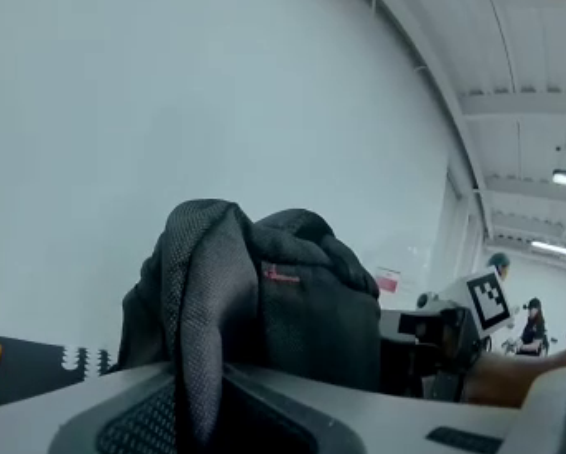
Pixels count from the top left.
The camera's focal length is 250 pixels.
Note to self: check how much farther the spot at (237, 100) is from the camera than the spot at (35, 345). Answer in a sentence. -> The spot at (237, 100) is 35.0 cm farther back.
the spot at (119, 275) or the spot at (68, 236) nearer to camera
Answer in a sentence. -> The spot at (68, 236) is closer.
how far between the spot at (237, 100) and the spot at (119, 275)
Tell me briefly. -> Estimated: 61.6 cm.
Find the distance between the spot at (103, 302) and the camera. Answer in a sentence. -> I'd say 50.1 cm.
What is the distance between the spot at (68, 236) and the spot at (103, 302), measured point to point? Tell me briefly. -> Roughly 19.5 cm.
